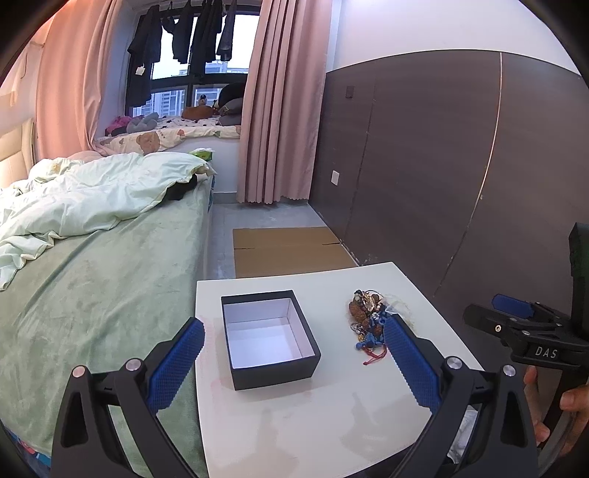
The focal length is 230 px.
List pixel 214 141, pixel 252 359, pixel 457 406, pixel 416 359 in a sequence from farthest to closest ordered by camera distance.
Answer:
pixel 214 141 → pixel 252 359 → pixel 416 359 → pixel 457 406

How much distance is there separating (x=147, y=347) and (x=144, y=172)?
0.712 meters

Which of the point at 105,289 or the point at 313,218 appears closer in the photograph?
the point at 105,289

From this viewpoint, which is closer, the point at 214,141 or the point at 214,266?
the point at 214,266

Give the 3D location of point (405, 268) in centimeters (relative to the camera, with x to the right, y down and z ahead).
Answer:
(49.6, 7.2, 92.8)

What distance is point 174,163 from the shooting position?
2.386ft

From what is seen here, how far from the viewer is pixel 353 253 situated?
1.351 metres

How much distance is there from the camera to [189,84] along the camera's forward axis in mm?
1821

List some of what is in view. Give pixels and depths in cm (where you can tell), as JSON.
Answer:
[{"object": "bed", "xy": [92, 294]}, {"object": "box", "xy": [269, 338], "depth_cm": 31.6}]

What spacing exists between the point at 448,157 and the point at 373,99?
0.605m

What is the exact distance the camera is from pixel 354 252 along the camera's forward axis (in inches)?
52.42

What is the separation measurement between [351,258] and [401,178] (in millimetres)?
594

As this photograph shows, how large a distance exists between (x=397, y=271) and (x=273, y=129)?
139.7 cm

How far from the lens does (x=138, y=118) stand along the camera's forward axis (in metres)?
1.521

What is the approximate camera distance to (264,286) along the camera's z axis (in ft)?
1.351

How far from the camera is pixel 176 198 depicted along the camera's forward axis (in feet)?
2.355

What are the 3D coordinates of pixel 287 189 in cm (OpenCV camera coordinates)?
(-5.8, -51.6, 183.3)

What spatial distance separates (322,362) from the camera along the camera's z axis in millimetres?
291
